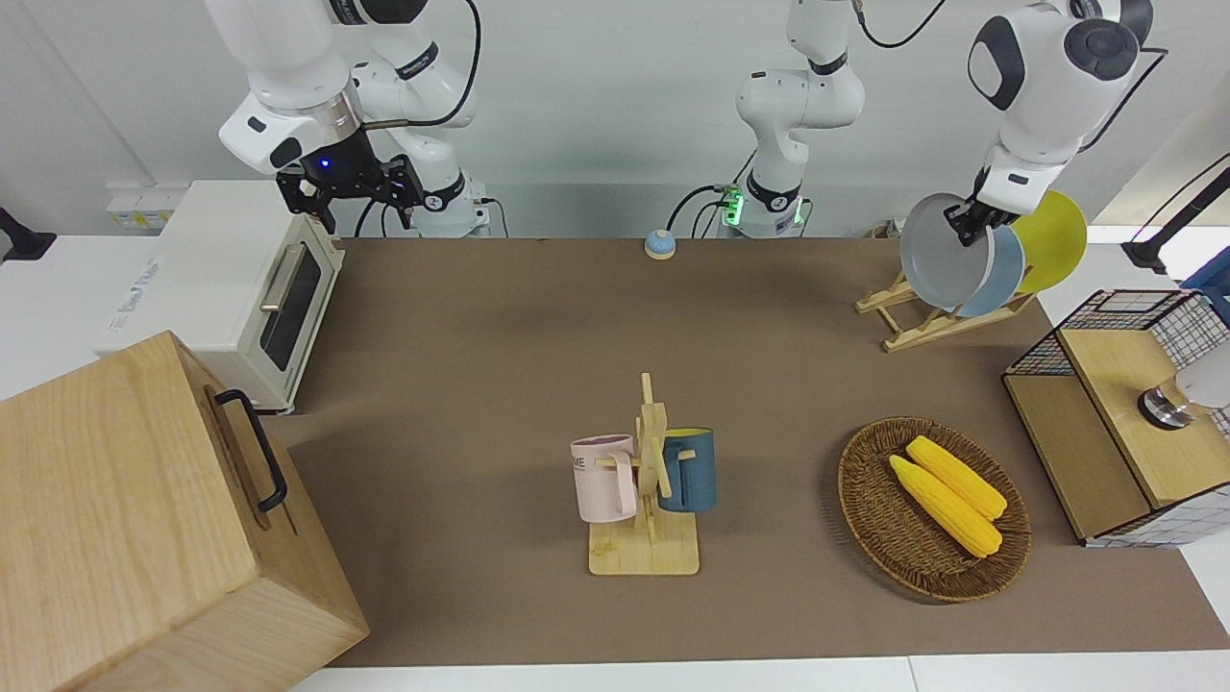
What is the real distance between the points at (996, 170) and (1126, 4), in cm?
20.0
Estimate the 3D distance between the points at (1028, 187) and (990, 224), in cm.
16.7
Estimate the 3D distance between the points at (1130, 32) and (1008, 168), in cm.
16.3
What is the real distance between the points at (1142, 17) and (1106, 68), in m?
0.133
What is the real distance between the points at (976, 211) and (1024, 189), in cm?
11.9
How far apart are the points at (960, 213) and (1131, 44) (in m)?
0.268
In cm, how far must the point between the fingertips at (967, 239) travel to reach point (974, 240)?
1.2
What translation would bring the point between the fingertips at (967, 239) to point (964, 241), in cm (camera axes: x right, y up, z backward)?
-1.3, -0.5, 1.4
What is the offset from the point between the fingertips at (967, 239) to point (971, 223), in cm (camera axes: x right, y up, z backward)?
-1.9, 1.6, 4.4
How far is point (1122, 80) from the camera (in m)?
0.595
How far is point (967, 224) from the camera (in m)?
0.869
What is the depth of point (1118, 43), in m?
0.586
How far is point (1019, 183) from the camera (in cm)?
70.5
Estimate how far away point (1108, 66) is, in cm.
58.5
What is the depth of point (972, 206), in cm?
81.0
